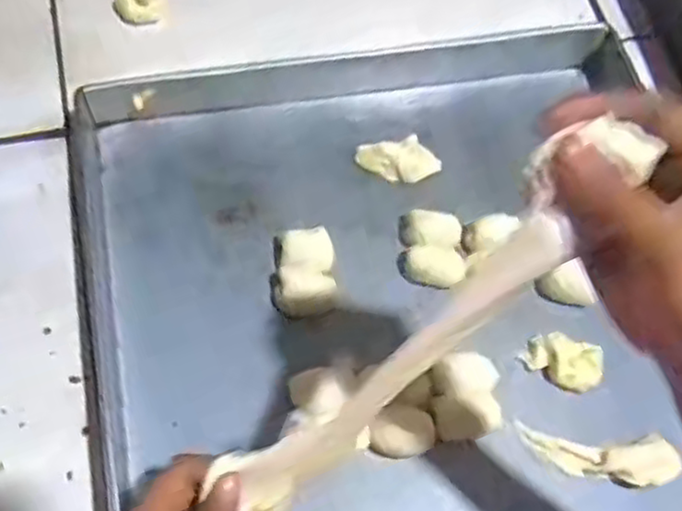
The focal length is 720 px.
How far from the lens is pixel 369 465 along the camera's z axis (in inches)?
19.26

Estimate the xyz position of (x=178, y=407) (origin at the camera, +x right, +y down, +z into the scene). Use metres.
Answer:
(-0.121, 0.113, 0.513)

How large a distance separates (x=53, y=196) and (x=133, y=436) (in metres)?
0.21

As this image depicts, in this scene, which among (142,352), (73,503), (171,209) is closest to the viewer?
(73,503)

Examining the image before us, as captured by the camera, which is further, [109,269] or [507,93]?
[507,93]

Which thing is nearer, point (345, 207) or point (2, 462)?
point (2, 462)

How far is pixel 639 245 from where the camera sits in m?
0.28

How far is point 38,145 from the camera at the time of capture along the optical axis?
1.975 ft

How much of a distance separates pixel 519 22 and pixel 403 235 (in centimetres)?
23.9

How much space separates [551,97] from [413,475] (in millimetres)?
331

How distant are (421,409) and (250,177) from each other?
24.1 centimetres

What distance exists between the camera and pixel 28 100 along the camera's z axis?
61.7 cm

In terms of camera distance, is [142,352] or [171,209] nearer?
[142,352]

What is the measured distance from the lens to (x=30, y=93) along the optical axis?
622mm

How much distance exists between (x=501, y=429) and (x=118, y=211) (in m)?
0.34

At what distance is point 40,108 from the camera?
0.61 meters

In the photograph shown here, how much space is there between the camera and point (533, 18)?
2.201ft

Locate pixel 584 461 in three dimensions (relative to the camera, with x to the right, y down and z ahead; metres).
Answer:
(0.173, 0.149, 0.513)

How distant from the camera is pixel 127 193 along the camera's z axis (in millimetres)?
580

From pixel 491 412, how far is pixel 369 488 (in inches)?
4.19

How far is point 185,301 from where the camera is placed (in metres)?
0.54

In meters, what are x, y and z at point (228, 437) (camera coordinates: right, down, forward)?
(-0.085, 0.136, 0.516)

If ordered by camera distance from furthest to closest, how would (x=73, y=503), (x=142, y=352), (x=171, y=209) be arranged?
(x=171, y=209)
(x=142, y=352)
(x=73, y=503)
